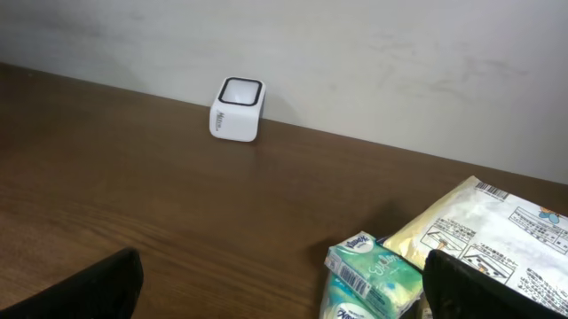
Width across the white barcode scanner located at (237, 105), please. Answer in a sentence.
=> Edge to edge, the white barcode scanner located at (237, 105) spans 88 millimetres.
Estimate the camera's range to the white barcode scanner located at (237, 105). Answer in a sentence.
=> Measured from the camera, the white barcode scanner located at (237, 105) is 533 millimetres away.
